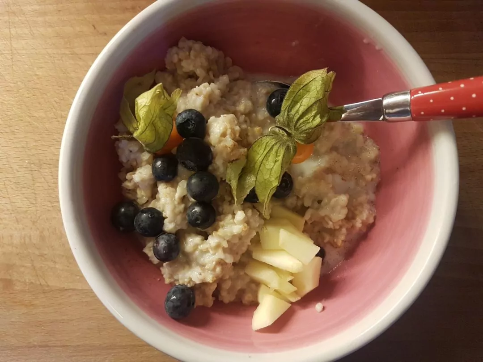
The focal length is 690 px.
breadth of the blueberry at [194, 154] (centimeters) = 1.5
the diced apple piece at [278, 259]_width (centimeters) = 2.2
